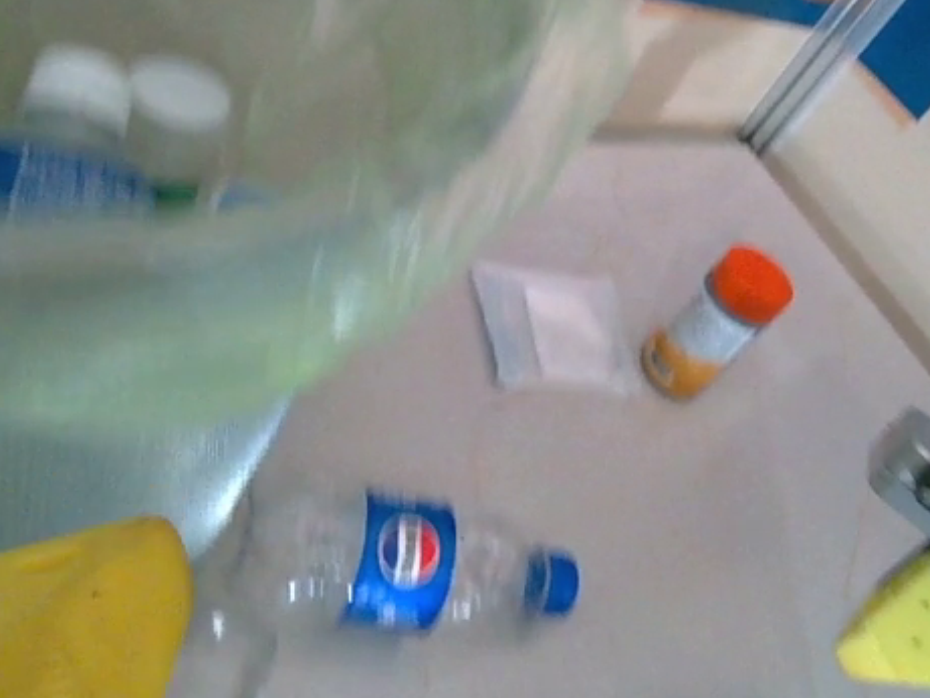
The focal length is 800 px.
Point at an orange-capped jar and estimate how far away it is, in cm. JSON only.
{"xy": [745, 291], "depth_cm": 48.8}
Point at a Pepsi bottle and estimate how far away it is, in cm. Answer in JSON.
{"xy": [378, 559], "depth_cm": 32.6}
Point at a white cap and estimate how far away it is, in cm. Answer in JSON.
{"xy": [81, 81], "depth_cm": 25.8}
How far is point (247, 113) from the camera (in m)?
0.300
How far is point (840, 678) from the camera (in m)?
0.460
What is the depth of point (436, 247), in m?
0.136
